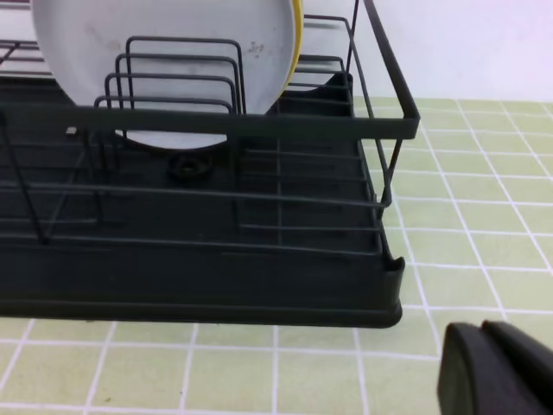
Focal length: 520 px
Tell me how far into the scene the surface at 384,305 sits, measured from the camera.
It's 12.2 inches away.
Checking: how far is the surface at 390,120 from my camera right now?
It's about 10.0 inches away.
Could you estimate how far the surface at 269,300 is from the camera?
That's 12.2 inches.
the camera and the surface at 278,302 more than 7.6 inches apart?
Yes
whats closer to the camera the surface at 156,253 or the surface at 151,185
Going with the surface at 156,253.
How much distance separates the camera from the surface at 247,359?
It's 11.2 inches away.
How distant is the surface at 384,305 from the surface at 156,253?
It comes to 5.7 inches.
